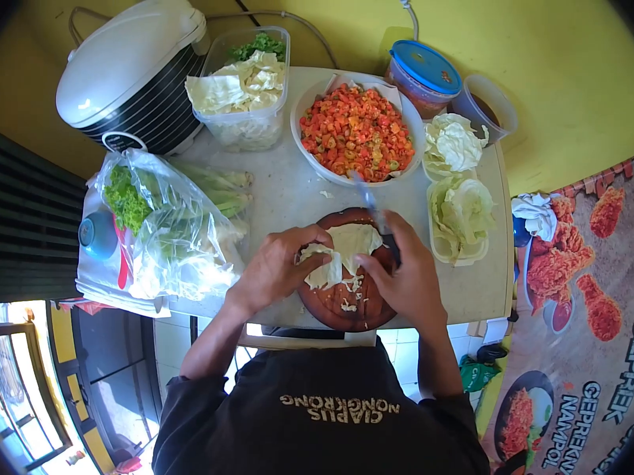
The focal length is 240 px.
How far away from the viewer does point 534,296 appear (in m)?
1.017

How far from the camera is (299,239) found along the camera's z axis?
284mm

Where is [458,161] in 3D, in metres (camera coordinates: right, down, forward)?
(0.226, -0.121, 0.329)

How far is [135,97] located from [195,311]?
1.106 ft

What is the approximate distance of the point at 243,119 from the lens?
11.48 inches

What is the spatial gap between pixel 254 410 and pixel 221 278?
0.184 m

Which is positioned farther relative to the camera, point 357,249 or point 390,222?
point 357,249

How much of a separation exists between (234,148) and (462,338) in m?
1.642

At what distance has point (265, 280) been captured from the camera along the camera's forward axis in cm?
27.6

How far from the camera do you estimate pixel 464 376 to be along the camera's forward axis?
113.6 cm

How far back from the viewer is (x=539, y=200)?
906mm

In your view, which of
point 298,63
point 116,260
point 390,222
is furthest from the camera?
point 298,63

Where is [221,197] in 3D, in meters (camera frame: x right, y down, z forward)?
(-0.137, -0.058, 0.329)

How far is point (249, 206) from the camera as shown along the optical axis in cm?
36.3

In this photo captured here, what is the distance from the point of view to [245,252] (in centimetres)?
34.9

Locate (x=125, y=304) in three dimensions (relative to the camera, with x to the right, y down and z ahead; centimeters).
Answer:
(-34.9, 12.5, 33.1)

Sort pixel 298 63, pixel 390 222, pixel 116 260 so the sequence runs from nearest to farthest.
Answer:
pixel 390 222 < pixel 116 260 < pixel 298 63

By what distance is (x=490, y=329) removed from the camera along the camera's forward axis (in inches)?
43.78

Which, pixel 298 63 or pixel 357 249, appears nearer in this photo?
pixel 357 249

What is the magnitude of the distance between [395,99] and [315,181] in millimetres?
211

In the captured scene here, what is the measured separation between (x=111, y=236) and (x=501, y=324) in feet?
5.927

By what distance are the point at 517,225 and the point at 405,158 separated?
1228 mm
